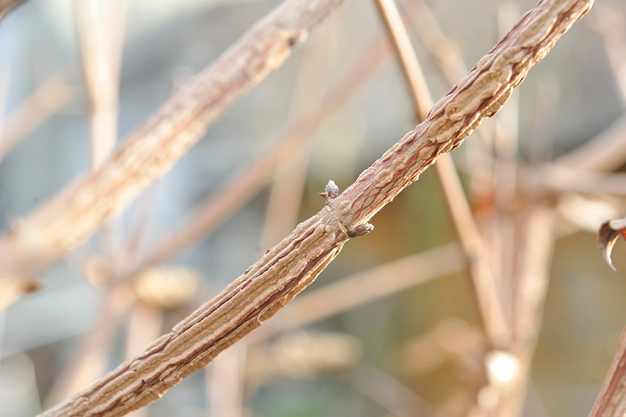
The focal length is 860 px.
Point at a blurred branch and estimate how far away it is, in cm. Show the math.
Location: (272, 157)
Edge pixels: (148, 262), (387, 49)
Apparent size = sqrt((387 - 148)^2 + (262 - 49)^2) = 320 px
Actual size ≈ 10.0 cm
Depth = focal length * actual size / apparent size = 860 * 10.0 / 320 = 26.9 cm
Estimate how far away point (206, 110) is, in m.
0.193
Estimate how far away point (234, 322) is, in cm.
14.9
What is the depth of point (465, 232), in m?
0.229
